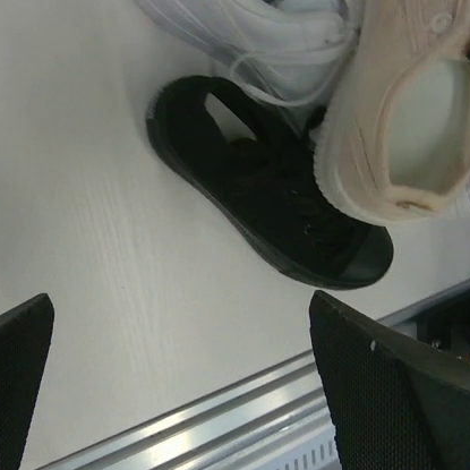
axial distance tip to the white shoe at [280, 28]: 17 centimeters
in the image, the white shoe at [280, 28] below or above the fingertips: above
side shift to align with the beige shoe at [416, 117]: right by 13 centimeters
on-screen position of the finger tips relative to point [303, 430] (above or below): above
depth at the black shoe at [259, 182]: 29 centimeters
